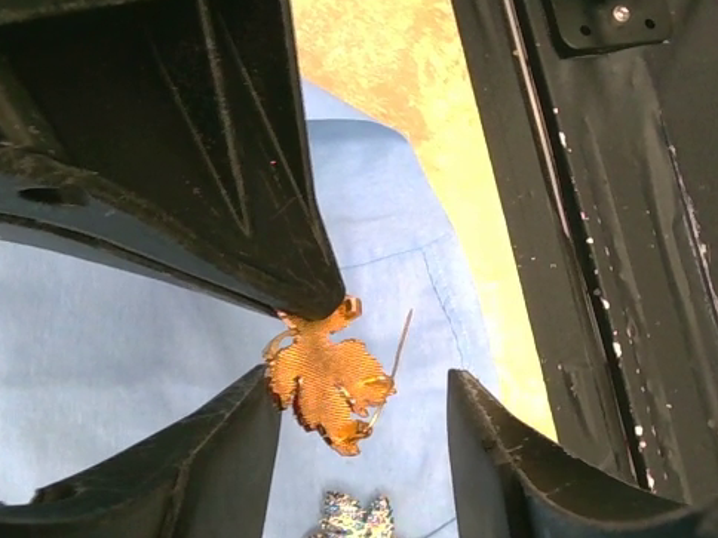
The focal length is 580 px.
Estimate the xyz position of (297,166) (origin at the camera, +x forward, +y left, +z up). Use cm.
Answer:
(13.9, 1.4, 2.4)

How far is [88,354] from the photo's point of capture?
0.826 ft

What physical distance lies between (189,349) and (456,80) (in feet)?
0.627

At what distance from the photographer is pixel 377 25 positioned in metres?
0.306

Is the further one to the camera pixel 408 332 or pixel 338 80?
pixel 338 80

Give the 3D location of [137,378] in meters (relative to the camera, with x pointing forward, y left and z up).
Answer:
(0.252, 0.095, -0.047)

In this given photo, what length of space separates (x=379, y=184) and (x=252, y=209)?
0.162 metres

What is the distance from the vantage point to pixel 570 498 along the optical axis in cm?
6.8

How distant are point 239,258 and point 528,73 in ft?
0.820

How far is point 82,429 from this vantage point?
245 mm

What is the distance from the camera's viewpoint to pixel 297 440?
25.7 cm

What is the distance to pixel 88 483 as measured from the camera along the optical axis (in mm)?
77

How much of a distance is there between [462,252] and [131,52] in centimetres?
20.4

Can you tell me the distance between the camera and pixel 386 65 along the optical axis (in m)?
0.302

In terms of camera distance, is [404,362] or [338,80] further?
[338,80]

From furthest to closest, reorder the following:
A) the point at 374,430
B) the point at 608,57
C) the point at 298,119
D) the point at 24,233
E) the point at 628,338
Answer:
the point at 608,57, the point at 628,338, the point at 374,430, the point at 298,119, the point at 24,233

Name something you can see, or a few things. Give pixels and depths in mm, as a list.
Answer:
- orange brooch [328,383]: 144 mm
- silver brooch [352,535]: 249 mm

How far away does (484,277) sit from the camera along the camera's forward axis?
0.288m
